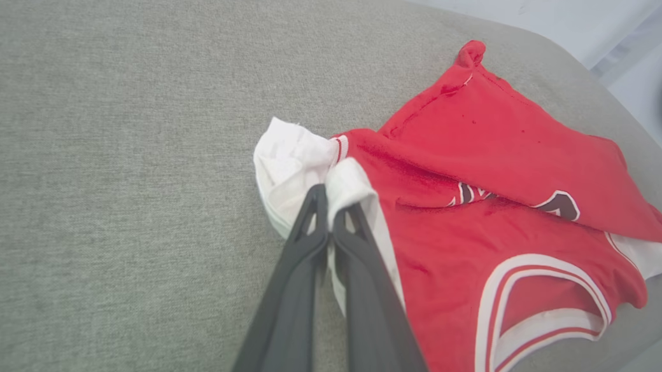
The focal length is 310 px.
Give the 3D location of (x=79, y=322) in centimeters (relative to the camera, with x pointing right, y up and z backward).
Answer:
(-11.4, -6.2, -14.5)

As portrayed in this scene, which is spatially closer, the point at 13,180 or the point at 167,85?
the point at 13,180

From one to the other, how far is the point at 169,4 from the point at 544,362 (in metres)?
0.420

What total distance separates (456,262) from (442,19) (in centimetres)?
36.9

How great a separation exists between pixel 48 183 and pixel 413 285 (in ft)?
0.697

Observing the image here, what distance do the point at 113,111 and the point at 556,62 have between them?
22.97 inches

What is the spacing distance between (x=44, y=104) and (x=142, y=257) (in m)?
0.118

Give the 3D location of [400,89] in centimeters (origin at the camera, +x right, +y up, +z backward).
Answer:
(6.7, 9.4, -29.3)

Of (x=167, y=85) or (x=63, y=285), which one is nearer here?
(x=63, y=285)

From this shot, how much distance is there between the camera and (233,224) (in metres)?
0.186

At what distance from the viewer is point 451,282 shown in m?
0.201

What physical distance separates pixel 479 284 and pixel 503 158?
12.6 cm

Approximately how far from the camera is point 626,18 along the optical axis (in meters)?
0.821

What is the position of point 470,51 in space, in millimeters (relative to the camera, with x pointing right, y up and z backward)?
(160, 155, -342)

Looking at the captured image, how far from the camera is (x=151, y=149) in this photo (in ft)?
0.632

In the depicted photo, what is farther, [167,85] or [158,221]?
[167,85]

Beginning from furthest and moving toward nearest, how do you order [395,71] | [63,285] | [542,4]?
[542,4]
[395,71]
[63,285]

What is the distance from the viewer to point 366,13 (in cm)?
36.6

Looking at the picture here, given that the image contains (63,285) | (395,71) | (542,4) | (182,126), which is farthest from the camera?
(542,4)

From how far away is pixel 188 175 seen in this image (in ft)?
0.630

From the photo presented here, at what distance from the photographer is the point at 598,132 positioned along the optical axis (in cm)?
37.7

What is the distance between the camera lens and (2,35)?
206 millimetres

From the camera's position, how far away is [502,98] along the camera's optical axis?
12.52 inches
